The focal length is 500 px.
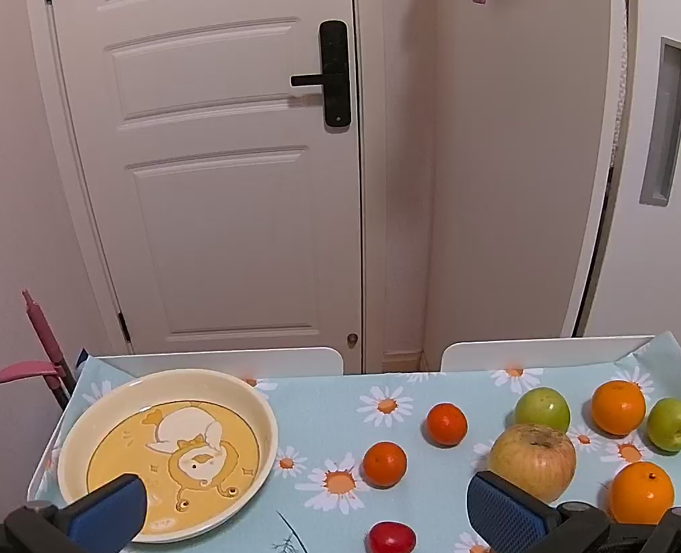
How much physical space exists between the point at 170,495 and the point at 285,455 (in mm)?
111

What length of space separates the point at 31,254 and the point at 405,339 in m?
1.14

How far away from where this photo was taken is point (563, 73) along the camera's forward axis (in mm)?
538

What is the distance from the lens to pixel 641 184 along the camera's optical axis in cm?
50.5

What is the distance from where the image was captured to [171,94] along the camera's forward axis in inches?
46.85

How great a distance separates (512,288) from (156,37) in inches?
40.33

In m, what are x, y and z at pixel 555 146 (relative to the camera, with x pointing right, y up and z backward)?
(0.278, 0.177, -0.594)

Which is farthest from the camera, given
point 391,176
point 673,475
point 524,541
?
point 391,176

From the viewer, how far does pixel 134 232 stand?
1366 mm

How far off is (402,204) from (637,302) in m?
0.85

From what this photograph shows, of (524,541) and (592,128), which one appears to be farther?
(592,128)

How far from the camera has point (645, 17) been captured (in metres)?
0.41

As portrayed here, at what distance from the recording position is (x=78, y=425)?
0.41 meters

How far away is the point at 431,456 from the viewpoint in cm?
42.4

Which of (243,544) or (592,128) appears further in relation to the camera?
(592,128)

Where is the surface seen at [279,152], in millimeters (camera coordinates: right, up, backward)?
(-156, 331, -1286)

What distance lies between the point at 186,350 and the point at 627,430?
4.619 feet

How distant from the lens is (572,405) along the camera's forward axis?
473 mm

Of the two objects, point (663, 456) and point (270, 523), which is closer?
point (270, 523)

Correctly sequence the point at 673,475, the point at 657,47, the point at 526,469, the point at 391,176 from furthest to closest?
the point at 391,176 → the point at 657,47 → the point at 673,475 → the point at 526,469

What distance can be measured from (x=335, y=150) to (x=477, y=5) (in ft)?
1.91

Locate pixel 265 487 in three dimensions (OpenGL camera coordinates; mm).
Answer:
(-64, -179, -397)

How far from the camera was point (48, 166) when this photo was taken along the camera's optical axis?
3.856ft
